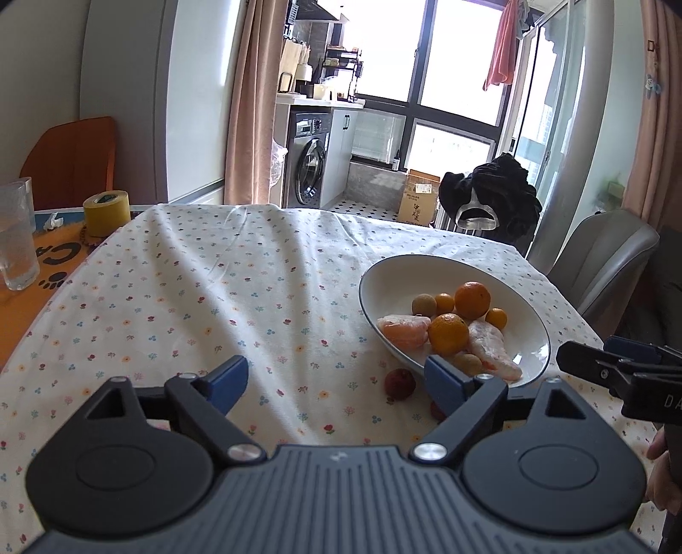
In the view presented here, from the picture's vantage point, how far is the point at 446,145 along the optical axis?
2516 millimetres

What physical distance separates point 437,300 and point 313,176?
70.61 inches

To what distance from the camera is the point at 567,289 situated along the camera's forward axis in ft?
3.375

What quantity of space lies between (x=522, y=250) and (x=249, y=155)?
120.9 cm

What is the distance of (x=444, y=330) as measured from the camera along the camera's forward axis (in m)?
0.264

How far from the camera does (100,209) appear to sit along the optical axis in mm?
358

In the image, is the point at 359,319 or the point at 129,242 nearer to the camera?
the point at 359,319

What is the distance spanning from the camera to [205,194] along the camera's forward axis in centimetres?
105.5

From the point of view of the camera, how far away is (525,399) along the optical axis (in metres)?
0.076

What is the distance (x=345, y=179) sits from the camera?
271.2 cm

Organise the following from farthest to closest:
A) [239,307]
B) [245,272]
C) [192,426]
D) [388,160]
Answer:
[388,160] → [245,272] → [239,307] → [192,426]

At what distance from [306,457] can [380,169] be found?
285.6cm

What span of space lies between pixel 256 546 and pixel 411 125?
290.4 centimetres

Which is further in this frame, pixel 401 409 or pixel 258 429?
pixel 401 409

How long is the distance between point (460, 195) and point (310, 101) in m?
0.978

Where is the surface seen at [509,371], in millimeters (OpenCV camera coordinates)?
(144, 73, 231)

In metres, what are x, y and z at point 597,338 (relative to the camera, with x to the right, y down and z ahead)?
(0.377, 0.078, 0.339)

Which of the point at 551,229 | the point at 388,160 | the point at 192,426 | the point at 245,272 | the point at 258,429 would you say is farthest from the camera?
the point at 388,160

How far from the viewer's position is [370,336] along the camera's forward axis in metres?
0.295

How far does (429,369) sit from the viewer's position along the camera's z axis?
133 mm

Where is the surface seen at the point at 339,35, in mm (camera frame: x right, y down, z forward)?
(20, -2253, 2215)

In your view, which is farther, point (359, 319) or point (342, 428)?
point (359, 319)

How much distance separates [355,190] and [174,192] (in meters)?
2.174
